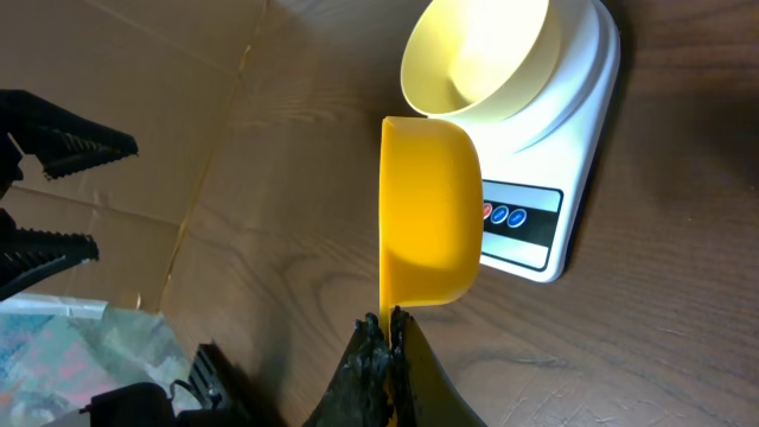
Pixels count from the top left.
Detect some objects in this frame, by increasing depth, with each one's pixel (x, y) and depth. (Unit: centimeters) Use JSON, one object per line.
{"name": "white kitchen scale", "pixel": [535, 163], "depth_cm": 26.6}
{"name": "pale yellow bowl", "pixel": [476, 61], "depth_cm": 30.6}
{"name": "cardboard box", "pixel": [164, 74], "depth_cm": 83.5}

